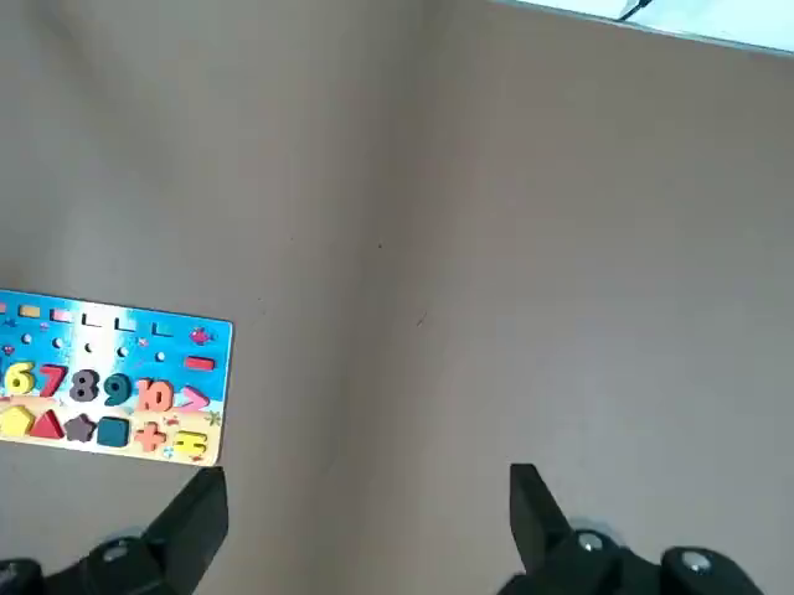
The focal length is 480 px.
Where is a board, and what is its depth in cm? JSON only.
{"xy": [108, 378], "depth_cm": 56.7}
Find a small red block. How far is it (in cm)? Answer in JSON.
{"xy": [194, 362], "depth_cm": 57.0}
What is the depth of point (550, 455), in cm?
58.9
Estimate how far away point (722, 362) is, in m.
0.586
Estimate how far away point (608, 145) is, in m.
0.568
